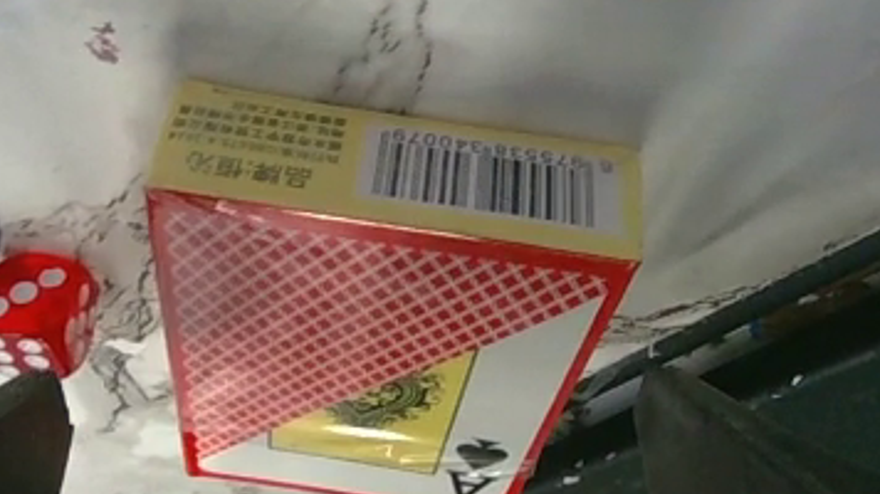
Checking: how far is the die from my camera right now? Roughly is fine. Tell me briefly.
About 17 centimetres.

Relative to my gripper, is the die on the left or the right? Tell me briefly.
Going by the photo, left.

